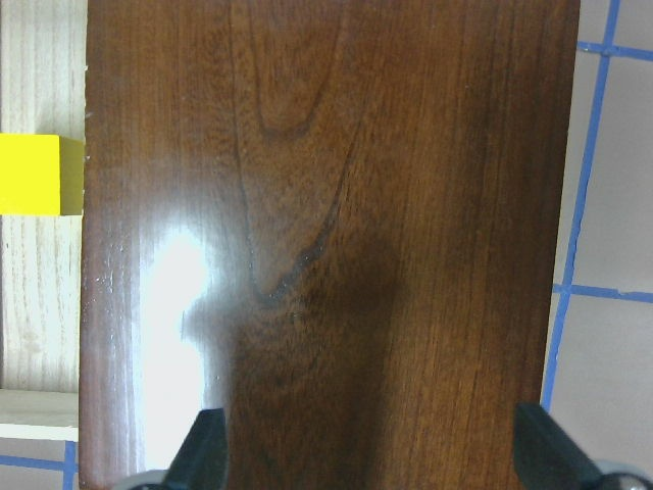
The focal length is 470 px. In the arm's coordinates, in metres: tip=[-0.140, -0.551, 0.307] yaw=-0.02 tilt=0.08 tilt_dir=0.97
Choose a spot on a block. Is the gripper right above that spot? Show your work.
Block: pixel (42, 165)
Going straight down, the gripper lands at: (345, 342)
Offset right in the picture ≈ -0.179 m
Offset up in the picture ≈ 0.104 m
Picture right, in the arm's axes = (cos(yaw), sin(yaw)) = (cos(-0.02), sin(-0.02)) = (1.000, -0.020)
Picture up, in the arm's axes = (-sin(yaw), cos(yaw)) = (0.020, 1.000)
Move = offset right * picture right + offset up * picture up = -0.179 * (1.000, -0.020) + 0.104 * (0.020, 1.000) = (-0.177, 0.108) m
Target = tip + move = (-0.140, -0.551) + (-0.177, 0.108) = (-0.317, -0.443) m
Distance to move = sqrt((-0.177)^2 + 0.108^2) = 0.207 m
Lined up (within 0.02 m)? 0.207 >= 0.02, so no
